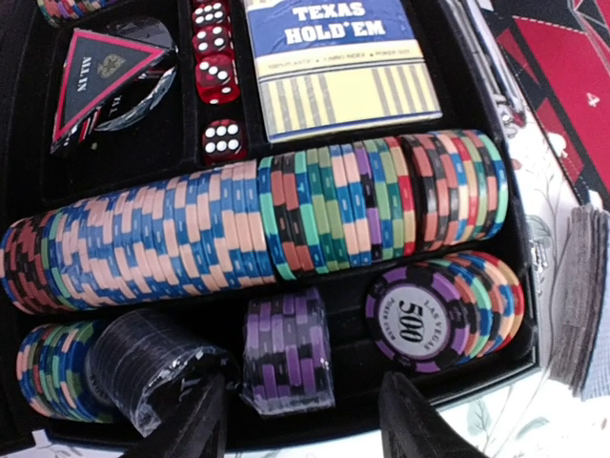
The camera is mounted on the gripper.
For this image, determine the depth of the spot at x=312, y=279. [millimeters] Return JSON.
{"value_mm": 105}
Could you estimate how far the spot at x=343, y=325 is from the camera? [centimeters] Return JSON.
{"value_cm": 11.9}
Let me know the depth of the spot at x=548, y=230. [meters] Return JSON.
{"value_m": 0.130}
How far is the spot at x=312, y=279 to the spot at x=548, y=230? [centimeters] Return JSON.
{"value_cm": 12.2}
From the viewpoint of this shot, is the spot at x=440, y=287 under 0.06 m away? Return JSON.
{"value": false}
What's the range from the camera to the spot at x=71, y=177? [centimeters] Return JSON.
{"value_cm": 12.5}
